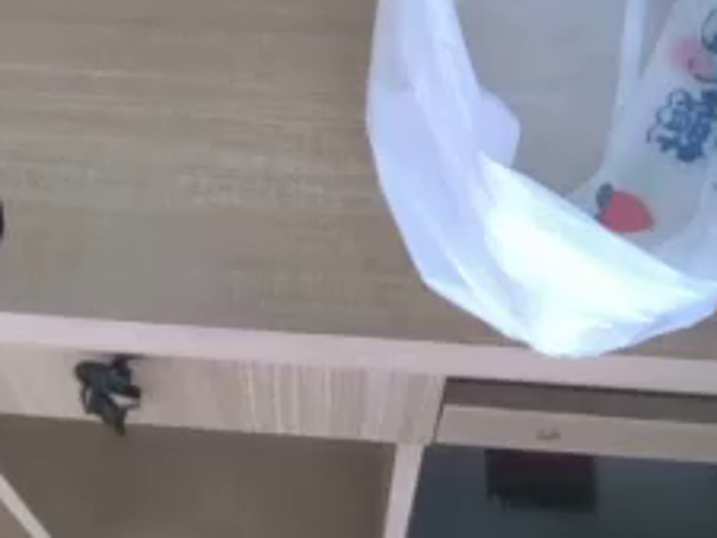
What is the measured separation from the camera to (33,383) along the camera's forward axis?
50.9 centimetres

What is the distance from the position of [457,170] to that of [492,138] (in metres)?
0.03

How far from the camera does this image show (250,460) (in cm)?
102.4

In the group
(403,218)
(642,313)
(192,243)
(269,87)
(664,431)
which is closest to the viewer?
(642,313)

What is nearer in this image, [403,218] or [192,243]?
[403,218]

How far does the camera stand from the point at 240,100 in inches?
19.16

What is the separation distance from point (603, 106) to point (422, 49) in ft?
0.49

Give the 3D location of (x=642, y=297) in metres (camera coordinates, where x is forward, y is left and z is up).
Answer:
(0.354, -0.093, -0.010)

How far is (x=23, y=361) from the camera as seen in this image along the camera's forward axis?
1.594 ft

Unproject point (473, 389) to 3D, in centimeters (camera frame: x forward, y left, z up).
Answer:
(51.9, -5.5, -5.9)

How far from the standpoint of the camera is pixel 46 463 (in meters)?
0.81

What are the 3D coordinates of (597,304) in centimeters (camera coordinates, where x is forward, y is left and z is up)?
(36.1, -8.0, -1.2)

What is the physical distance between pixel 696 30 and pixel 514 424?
0.695ft

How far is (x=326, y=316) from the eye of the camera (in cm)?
42.9

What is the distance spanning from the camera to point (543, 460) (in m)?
1.16

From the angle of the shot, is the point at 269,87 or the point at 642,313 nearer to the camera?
the point at 642,313

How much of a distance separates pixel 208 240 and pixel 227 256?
11 mm

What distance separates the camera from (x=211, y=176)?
1.518 ft

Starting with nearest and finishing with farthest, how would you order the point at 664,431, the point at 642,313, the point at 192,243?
the point at 642,313
the point at 192,243
the point at 664,431

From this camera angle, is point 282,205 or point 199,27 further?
point 199,27

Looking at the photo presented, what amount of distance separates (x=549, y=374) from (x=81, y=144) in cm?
22.9

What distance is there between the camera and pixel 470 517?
112.5 centimetres

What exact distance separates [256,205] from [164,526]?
612 millimetres
